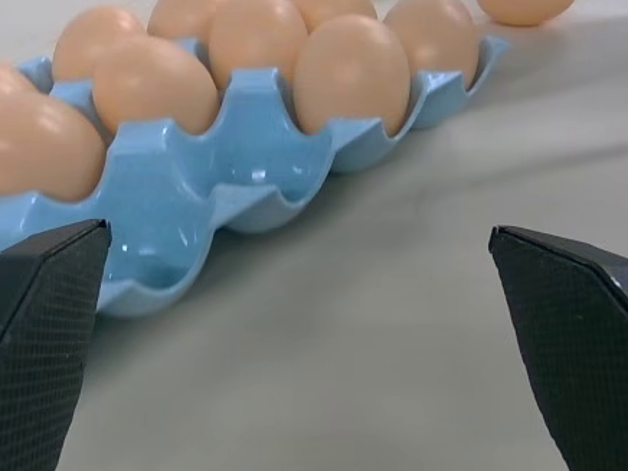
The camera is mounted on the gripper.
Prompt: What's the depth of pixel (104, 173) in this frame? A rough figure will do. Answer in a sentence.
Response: Seen from the camera, pixel (104, 173) lies at a depth of 17 cm.

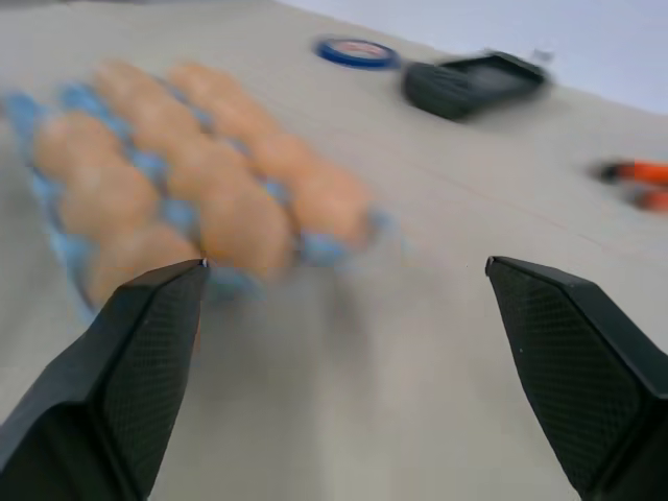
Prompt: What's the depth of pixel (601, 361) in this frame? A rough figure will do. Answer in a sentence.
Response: Seen from the camera, pixel (601, 361) lies at a depth of 6 cm.

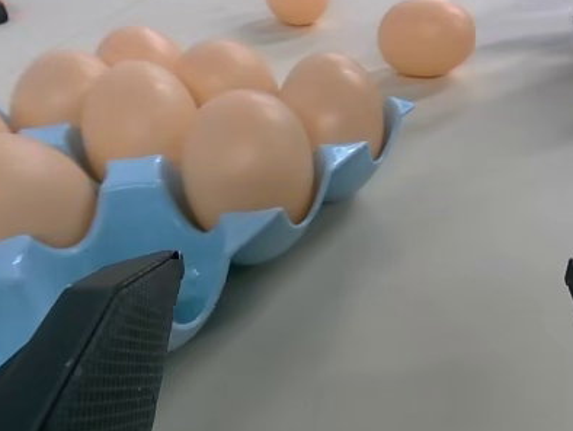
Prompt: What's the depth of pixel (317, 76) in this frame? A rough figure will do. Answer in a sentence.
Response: Seen from the camera, pixel (317, 76) lies at a depth of 21 cm.

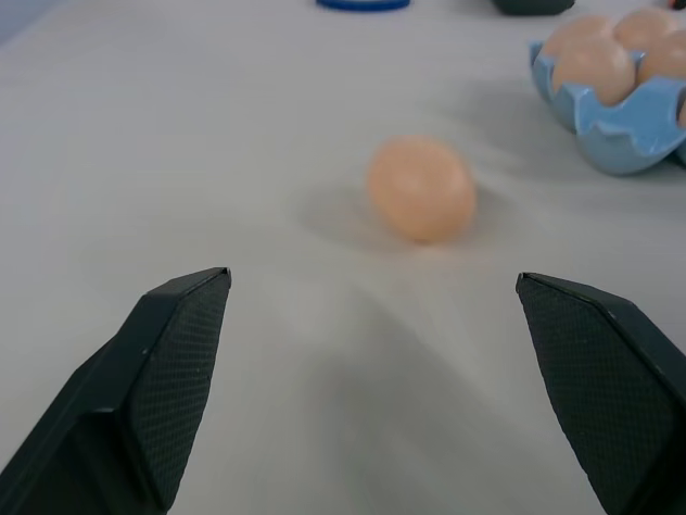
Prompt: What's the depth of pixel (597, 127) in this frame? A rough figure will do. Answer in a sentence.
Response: Seen from the camera, pixel (597, 127) lies at a depth of 21 cm.

